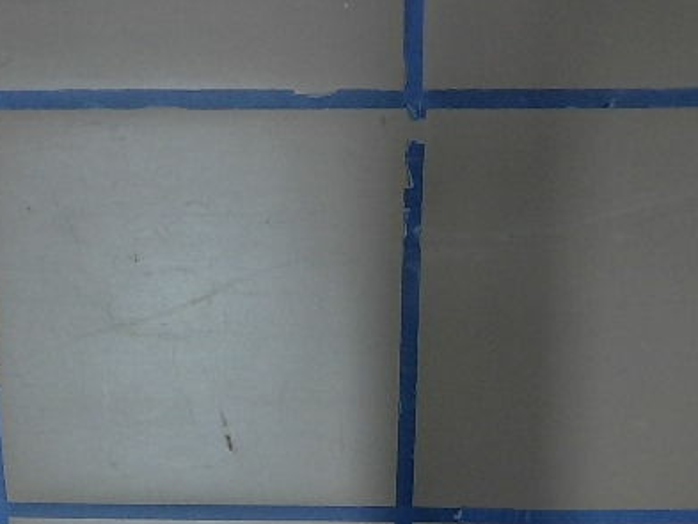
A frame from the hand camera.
Operator: What is the distance between the camera and the point at 185,219? Roughly is fine. Don't use digits.
Robot: Four hundred forty-five millimetres
Operator: Estimate the camera's range to the point at 142,279. Roughly is fine. Don't use digits.
Robot: Four hundred fifty-one millimetres
Operator: What's the distance to the point at 13,365 from the camera position? Roughly is fine. Don't use digits.
Robot: Four hundred sixty millimetres
Operator: Distance of the point at 178,164 from the lens? Roughly is fine. Don't use digits.
Robot: Four hundred thirty-nine millimetres
Operator: distance camera the point at 650,279
Roughly is fine. Don't use digits.
Robot: Four hundred sixty millimetres
Operator: Check whether the distance from the camera to the point at 322,192 exceeds 900 millimetres. Reply YES or NO.
Robot: NO
